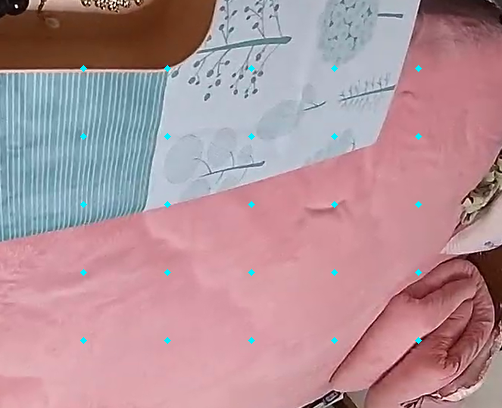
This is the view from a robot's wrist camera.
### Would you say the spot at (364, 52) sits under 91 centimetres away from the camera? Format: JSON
{"estimate": true}

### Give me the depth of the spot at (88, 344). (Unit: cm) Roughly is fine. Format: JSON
{"estimate_cm": 69}

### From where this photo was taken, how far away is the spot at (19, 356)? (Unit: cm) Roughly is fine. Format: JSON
{"estimate_cm": 62}

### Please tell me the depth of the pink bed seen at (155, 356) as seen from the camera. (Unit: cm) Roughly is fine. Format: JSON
{"estimate_cm": 85}

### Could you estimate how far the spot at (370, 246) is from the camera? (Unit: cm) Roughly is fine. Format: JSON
{"estimate_cm": 112}

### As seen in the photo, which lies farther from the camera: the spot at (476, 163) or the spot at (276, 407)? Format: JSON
{"estimate": "spot at (276, 407)"}

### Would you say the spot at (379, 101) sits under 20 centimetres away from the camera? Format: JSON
{"estimate": false}

